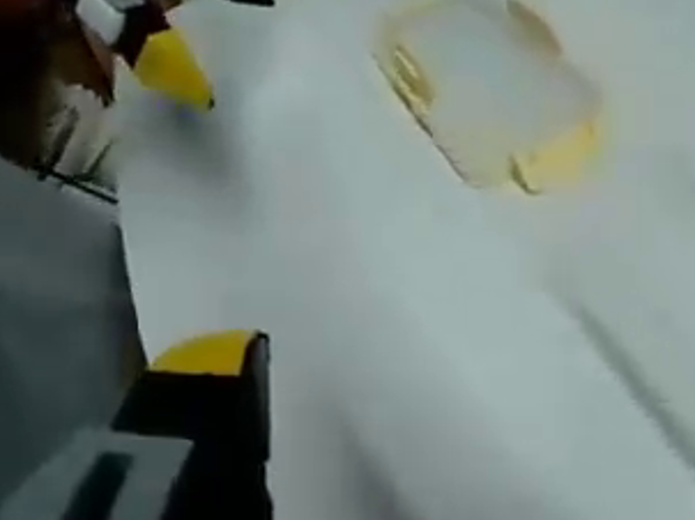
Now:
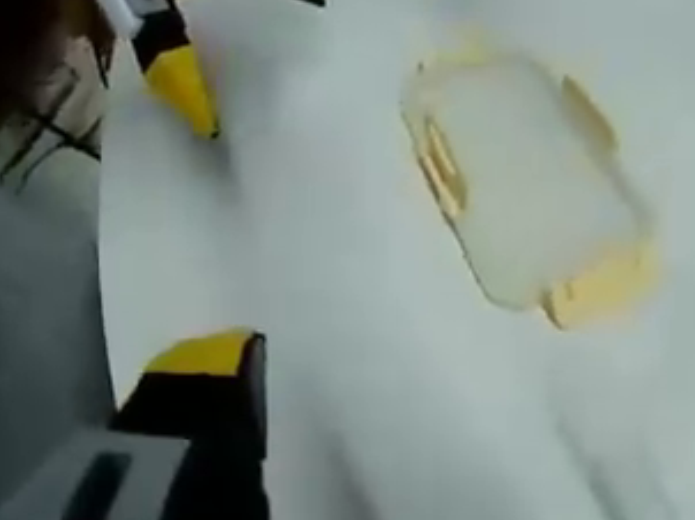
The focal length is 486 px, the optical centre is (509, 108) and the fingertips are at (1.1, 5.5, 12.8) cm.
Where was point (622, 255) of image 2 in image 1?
[576, 127]
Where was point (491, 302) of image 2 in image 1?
[465, 181]
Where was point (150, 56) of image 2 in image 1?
[138, 46]
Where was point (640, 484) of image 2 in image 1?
[627, 317]
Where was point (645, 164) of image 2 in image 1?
[590, 58]
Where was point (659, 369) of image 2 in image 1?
[625, 216]
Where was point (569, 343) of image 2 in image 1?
[540, 204]
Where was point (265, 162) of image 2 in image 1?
[261, 134]
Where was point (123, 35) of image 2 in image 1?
[111, 42]
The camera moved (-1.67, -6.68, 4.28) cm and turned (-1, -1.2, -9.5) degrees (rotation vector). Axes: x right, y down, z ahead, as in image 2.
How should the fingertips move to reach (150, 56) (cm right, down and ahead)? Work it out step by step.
Same point in image 1: (138, 46)
Lens distortion: too large to triangulate
Depth ≈ 19.3 cm
Right of the camera ≈ -17.9 cm
Down from the camera ≈ -2.6 cm
Offset = (right, down, depth) - fingertips = (-17.9, -2.6, 19.3) - (1.1, 5.5, 12.8) = (-19.0, -8.1, 6.5) cm
Would the fingertips close on that exact spot? no
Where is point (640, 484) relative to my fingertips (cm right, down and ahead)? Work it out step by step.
Same point in image 1: (627, 317)
Lens distortion: too large to triangulate
Depth ≈ 16.7 cm
Right of the camera ≈ 6.0 cm
Down from the camera ≈ 17.2 cm
Offset = (right, down, depth) - fingertips = (6.0, 17.2, 16.7) - (1.1, 5.5, 12.8) = (4.9, 11.7, 3.9) cm
Would the fingertips close on that exact spot? no
